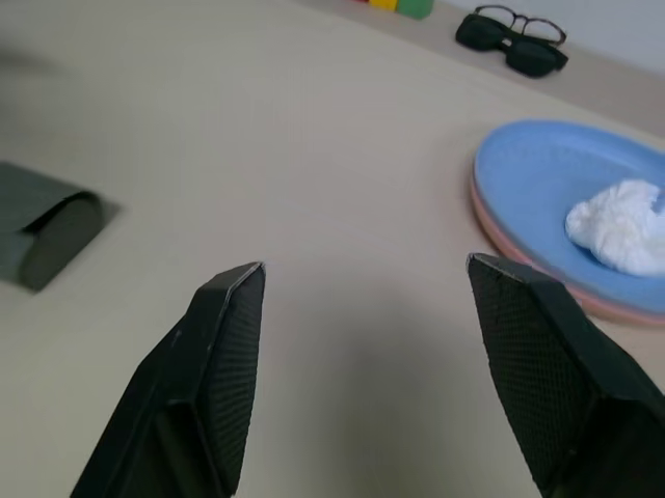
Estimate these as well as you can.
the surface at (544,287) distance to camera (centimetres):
7.5
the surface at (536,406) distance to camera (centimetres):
7.0
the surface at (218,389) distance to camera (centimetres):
6.6
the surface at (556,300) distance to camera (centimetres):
7.2
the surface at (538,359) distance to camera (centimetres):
7.0
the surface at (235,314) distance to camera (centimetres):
7.5
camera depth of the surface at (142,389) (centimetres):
6.1
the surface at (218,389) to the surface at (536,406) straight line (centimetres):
5.4
